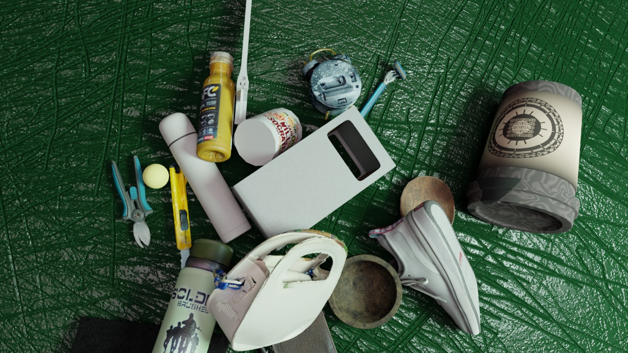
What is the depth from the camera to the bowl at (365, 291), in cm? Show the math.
Edge pixels: (364, 254), (364, 328)
True size across the view: about 12.5 cm
Apparent size = 328 - 254 = 74 px
Focal length: about 450 px
Depth = focal length * true size / apparent size = 450 * 12.5 / 74 = 76.0 cm
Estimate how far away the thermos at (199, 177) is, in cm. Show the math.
Edge pixels: (167, 115), (238, 237)
True size across the view: about 23.0 cm
Apparent size = sqrt((238 - 167)^2 + (237 - 115)^2) = 141 px
Depth = focal length * true size / apparent size = 450 * 23.0 / 141 = 73.4 cm
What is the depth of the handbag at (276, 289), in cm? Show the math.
Edge pixels: (225, 336), (340, 240)
True size across the view: about 21.9 cm
Apparent size = sqrt((340 - 225)^2 + (336 - 240)^2) = 150 px
Depth = focal length * true size / apparent size = 450 * 21.9 / 150 = 65.7 cm
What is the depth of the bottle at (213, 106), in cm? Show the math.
Edge pixels: (221, 51), (213, 162)
True size across the view: about 18.0 cm
Apparent size = sqrt((221 - 213)^2 + (162 - 51)^2) = 111 px
Depth = focal length * true size / apparent size = 450 * 18.0 / 111 = 73.0 cm
